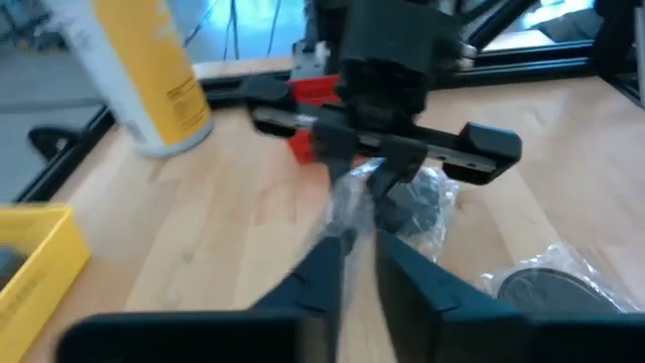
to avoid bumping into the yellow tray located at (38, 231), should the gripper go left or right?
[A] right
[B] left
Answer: A
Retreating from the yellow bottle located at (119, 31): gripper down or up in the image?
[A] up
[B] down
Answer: B
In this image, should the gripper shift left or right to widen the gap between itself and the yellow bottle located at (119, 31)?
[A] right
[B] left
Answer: A
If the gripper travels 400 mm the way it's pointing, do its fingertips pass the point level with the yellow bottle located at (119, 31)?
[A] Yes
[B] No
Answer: A
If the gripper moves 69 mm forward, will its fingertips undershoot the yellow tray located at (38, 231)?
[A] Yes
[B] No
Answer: A
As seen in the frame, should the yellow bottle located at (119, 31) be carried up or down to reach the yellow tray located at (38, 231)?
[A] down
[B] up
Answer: A
